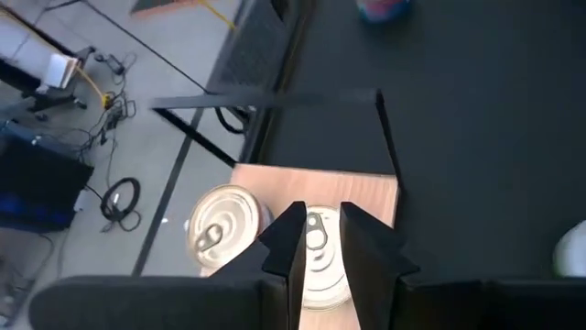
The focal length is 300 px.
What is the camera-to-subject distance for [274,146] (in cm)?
41.7

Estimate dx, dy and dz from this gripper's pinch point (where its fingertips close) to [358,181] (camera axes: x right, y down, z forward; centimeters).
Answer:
(5.3, -0.6, 18.9)

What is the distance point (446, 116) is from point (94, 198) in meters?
2.228

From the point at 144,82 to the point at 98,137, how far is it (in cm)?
53.7

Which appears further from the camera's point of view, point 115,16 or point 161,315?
point 115,16

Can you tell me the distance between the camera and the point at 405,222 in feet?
1.017

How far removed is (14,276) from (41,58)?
183.8cm

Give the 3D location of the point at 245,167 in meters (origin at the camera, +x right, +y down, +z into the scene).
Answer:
(-0.060, -0.001, 0.362)

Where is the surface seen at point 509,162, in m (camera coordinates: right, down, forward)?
(0.212, -0.005, 0.291)

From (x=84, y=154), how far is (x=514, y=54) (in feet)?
8.565

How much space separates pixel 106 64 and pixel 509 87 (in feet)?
10.123

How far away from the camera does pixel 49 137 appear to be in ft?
7.286

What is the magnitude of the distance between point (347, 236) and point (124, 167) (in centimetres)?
218.6

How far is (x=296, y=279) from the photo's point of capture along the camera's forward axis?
70 millimetres

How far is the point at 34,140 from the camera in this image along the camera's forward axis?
1822mm

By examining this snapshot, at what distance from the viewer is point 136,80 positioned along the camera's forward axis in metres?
2.299

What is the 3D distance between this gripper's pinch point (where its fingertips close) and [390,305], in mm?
49

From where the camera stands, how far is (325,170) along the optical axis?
0.371 metres

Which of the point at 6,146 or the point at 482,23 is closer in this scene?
the point at 482,23

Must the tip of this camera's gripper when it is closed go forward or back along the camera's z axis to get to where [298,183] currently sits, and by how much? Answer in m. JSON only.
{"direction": "forward", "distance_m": 0.216}

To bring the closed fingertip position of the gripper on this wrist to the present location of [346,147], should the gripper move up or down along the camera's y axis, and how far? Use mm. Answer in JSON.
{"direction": "up", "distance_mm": 45}

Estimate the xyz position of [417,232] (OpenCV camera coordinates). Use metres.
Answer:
(0.124, 0.066, 0.302)

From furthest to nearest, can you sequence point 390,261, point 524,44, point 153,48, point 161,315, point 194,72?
point 153,48 > point 194,72 > point 524,44 > point 390,261 > point 161,315

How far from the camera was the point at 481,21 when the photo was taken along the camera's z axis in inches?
14.19

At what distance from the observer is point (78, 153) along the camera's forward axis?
7.163 feet

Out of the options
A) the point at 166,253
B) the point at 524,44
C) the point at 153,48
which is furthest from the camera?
the point at 153,48

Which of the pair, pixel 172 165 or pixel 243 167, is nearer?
pixel 243 167
